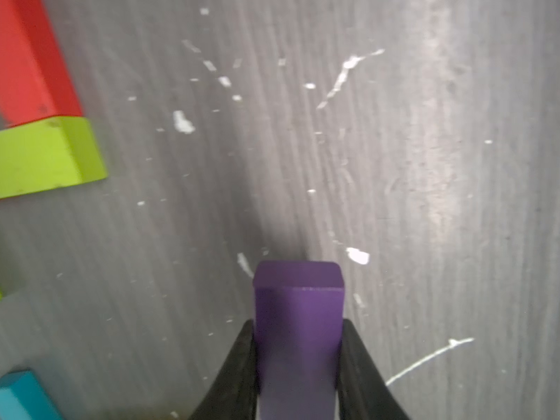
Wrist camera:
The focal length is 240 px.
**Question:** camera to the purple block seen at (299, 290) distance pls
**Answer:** about 7.4 cm

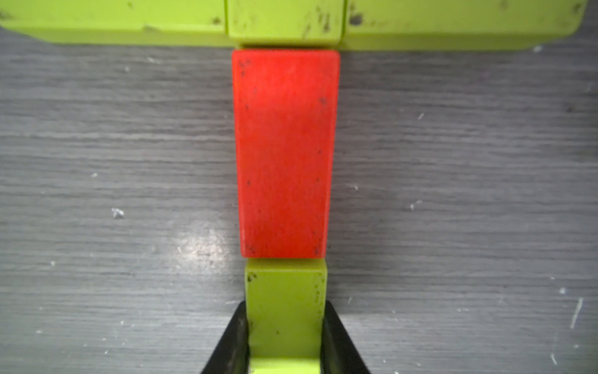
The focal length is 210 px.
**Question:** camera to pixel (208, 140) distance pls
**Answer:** about 7.4 cm

